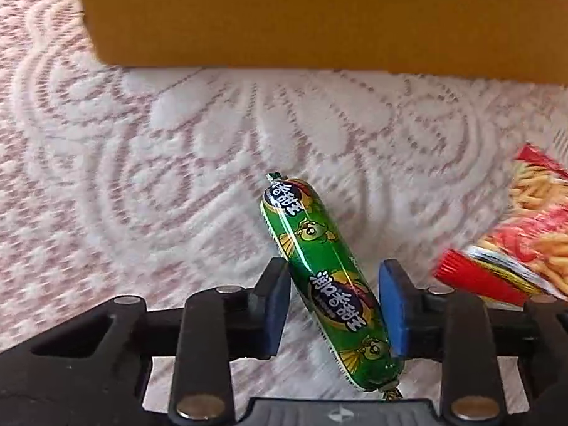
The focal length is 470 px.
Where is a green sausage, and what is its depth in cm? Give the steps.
Location: (326, 281)
Edges: (303, 300), (360, 270)
Apparent size = sqrt((360 - 303)**2 + (300 - 270)**2) = 64 px
Actual size ~ 2.1 cm
Distance = focal length * actual size / apparent size = 470 * 2.1 / 64 = 15.4 cm
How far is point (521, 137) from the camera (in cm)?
23.8
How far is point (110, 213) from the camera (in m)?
0.166
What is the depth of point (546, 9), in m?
0.202
